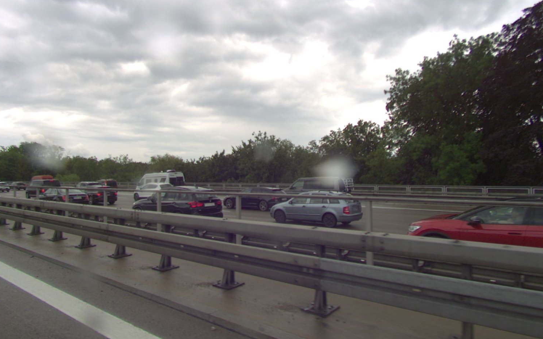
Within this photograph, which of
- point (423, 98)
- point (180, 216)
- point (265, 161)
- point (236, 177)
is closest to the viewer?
point (180, 216)

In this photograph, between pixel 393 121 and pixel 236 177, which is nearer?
pixel 393 121

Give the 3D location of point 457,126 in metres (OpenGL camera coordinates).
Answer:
(20.07, 4.51, -40.77)

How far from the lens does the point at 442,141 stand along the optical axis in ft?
122

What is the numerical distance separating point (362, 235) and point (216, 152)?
48.4 meters

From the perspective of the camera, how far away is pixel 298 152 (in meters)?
58.2

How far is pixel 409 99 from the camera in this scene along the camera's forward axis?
38785 mm

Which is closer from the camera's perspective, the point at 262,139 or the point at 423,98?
the point at 423,98

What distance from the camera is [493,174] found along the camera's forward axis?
128 ft

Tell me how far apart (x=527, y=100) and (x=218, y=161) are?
41.5 meters

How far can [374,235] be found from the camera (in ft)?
41.4

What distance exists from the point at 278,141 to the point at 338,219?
3875 centimetres

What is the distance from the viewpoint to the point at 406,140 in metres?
38.7

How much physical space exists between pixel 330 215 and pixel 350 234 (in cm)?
180

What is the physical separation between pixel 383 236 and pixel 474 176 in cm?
2439

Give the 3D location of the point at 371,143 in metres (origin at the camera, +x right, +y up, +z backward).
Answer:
(21.07, 5.44, -78.31)

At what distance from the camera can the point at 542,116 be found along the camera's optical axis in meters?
31.8

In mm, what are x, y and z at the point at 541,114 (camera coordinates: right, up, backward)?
(21768, 4367, -31049)

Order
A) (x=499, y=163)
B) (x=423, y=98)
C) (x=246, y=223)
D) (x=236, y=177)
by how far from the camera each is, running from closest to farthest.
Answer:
(x=246, y=223) → (x=499, y=163) → (x=423, y=98) → (x=236, y=177)

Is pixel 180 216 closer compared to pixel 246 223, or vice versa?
pixel 180 216

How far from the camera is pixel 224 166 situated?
196 feet

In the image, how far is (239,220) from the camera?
56.2 feet

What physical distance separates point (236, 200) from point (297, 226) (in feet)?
29.4
